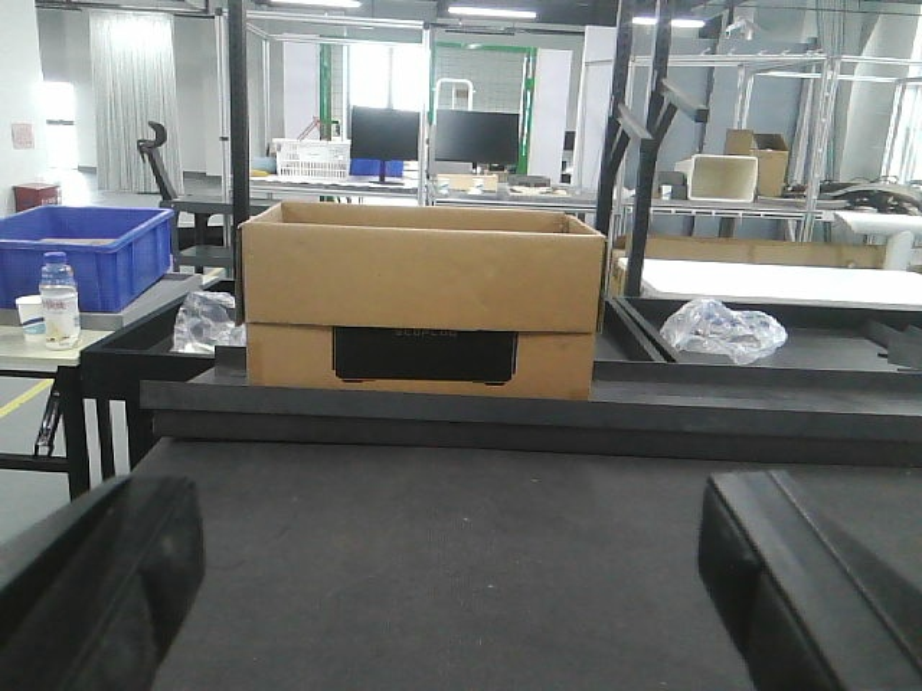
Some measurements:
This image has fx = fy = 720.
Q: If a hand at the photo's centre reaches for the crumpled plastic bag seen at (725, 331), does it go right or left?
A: right
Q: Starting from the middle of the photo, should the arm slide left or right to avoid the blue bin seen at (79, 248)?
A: right
